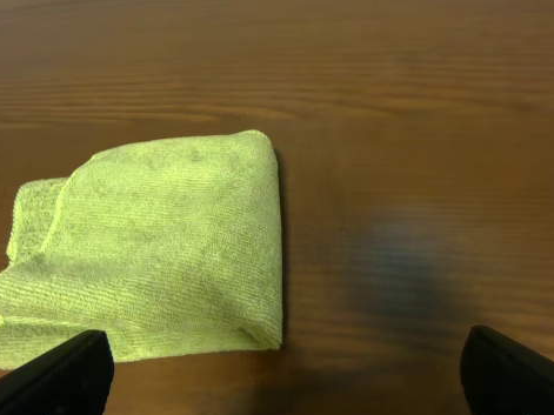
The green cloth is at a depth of 18.8 cm.
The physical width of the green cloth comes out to 14.8 cm.
